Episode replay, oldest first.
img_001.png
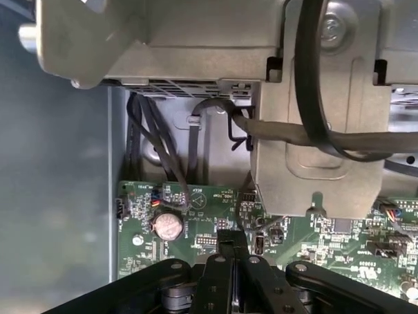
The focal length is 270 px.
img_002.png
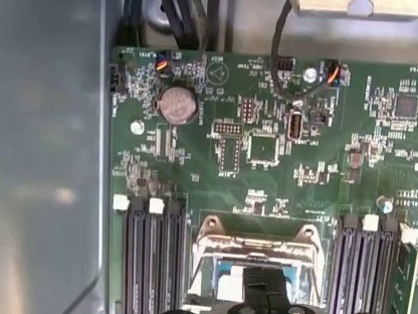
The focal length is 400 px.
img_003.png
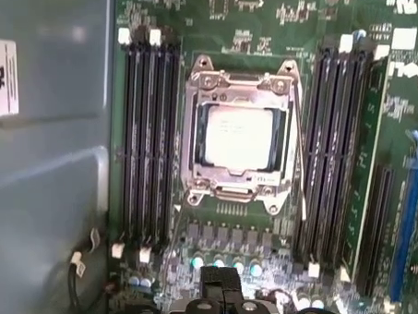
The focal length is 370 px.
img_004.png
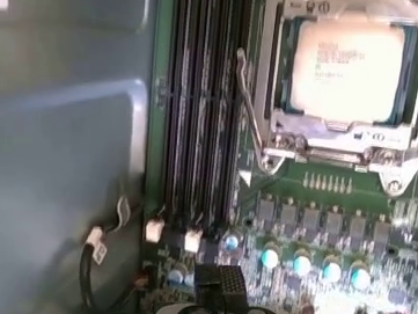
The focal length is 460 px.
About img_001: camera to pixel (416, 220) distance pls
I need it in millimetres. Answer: Approximately 185 mm.
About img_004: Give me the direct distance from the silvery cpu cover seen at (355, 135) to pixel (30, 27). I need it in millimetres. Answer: Approximately 137 mm.
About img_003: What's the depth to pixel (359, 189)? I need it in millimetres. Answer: Approximately 228 mm.
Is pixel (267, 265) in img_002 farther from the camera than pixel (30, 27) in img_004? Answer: Yes.
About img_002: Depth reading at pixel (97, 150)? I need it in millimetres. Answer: Approximately 225 mm.
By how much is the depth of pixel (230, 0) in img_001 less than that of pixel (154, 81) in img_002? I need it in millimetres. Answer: 120 mm.
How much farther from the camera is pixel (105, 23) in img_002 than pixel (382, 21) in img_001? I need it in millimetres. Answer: 118 mm.
